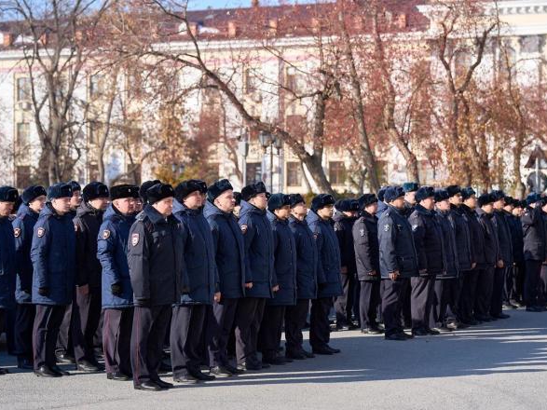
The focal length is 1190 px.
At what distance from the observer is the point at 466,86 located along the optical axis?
3050 cm

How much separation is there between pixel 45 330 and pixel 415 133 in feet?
78.5

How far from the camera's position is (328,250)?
51.4ft

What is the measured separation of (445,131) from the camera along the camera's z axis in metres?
33.8

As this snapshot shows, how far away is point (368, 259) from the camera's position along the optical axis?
56.5ft

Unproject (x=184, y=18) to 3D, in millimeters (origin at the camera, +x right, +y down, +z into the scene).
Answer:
(-1834, -3830, 24418)

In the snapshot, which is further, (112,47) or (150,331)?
(112,47)

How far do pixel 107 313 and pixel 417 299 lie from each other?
6.10m

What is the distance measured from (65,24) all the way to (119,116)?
1490 cm

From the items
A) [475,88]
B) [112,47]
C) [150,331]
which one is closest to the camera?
[150,331]

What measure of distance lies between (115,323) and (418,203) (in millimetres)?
6736

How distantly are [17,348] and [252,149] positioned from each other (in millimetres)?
50249

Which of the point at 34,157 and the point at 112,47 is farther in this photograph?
the point at 34,157

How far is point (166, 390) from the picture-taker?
463 inches

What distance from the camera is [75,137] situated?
159 feet

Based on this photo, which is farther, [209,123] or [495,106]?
[209,123]

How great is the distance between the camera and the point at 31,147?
5792 centimetres

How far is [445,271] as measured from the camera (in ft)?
57.9

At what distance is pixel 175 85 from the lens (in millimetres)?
26141

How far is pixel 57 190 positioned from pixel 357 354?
428cm

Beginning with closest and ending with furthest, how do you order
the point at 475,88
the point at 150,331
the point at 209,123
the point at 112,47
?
1. the point at 150,331
2. the point at 112,47
3. the point at 475,88
4. the point at 209,123

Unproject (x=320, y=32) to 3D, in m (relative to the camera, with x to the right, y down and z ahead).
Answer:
(1.04, -3.85, 26.50)

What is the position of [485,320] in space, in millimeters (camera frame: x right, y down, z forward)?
(3432, 1859, 19174)
